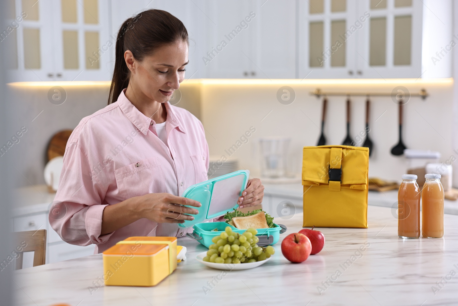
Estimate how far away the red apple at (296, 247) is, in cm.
281.0
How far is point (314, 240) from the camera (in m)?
2.879
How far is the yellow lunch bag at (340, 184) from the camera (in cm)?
314.3
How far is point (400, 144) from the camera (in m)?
4.452
